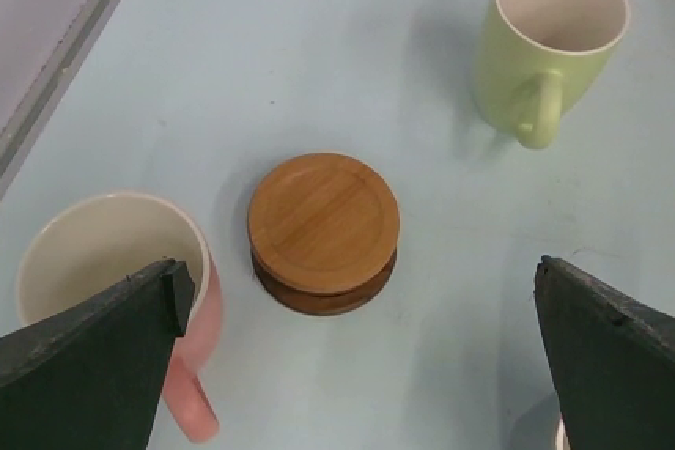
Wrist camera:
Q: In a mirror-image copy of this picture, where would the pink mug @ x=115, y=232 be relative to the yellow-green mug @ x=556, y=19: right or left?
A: right
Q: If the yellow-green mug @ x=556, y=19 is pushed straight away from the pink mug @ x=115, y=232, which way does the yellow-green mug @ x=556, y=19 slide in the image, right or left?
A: right
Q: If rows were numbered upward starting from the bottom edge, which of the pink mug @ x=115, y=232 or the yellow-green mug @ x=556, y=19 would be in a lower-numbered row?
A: the pink mug
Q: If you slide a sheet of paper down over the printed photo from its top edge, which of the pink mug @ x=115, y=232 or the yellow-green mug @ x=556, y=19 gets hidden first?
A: the yellow-green mug
